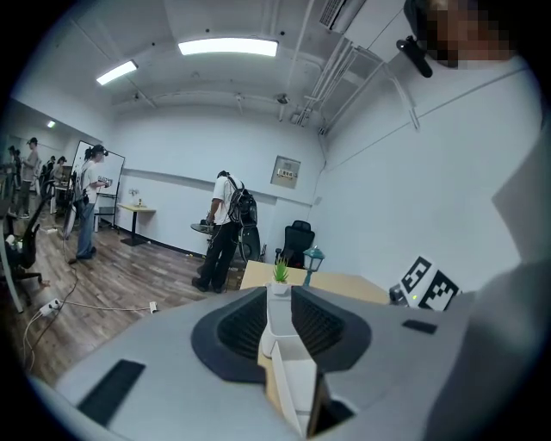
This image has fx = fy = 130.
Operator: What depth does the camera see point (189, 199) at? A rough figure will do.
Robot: 7 feet
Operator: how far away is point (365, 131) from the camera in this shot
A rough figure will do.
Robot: 4 feet
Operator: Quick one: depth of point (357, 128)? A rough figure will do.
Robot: 4 feet
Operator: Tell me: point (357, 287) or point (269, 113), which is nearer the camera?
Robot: point (357, 287)
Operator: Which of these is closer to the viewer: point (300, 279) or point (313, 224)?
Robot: point (300, 279)
